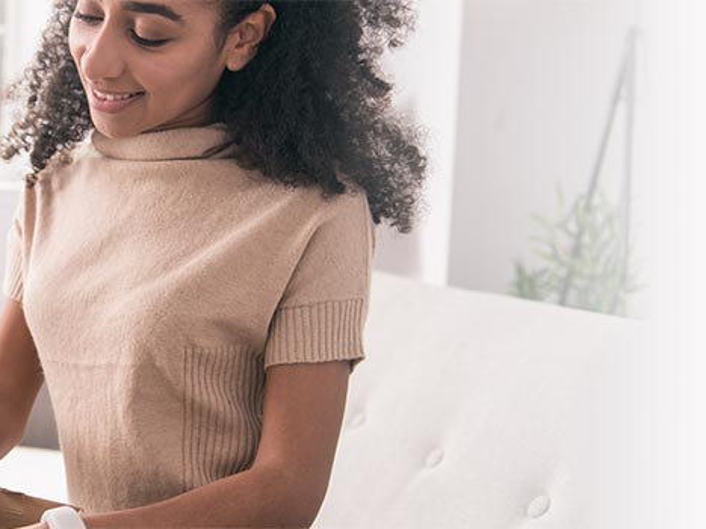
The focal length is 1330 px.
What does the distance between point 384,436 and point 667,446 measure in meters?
0.48

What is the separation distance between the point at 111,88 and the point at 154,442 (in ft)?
0.95

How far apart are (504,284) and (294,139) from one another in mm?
1756

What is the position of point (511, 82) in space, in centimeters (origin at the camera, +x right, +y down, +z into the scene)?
(32, -37, 269)

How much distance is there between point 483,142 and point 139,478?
1.74 m

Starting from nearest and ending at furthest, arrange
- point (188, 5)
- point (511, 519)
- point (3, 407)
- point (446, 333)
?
point (188, 5), point (3, 407), point (511, 519), point (446, 333)

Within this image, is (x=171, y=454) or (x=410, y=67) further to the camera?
(x=410, y=67)

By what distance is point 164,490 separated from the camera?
1100 mm

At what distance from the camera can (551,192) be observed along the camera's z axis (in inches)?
105

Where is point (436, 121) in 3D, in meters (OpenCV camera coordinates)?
(0.18, -0.31, 2.86)

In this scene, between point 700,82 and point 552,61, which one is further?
point 552,61

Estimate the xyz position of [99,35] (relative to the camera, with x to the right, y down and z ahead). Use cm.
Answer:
(-20, -18, 103)

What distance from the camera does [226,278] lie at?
3.45 ft

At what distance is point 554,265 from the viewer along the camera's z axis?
2.65 meters

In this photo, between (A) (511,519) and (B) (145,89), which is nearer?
(B) (145,89)

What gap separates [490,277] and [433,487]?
121cm

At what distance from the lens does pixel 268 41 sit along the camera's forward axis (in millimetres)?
1106

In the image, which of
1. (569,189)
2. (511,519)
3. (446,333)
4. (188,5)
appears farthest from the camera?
(569,189)

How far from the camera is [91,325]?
1.10 meters

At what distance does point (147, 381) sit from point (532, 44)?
1.77m

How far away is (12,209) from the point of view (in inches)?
145

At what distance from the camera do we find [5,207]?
12.0ft

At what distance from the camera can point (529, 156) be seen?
8.80 ft
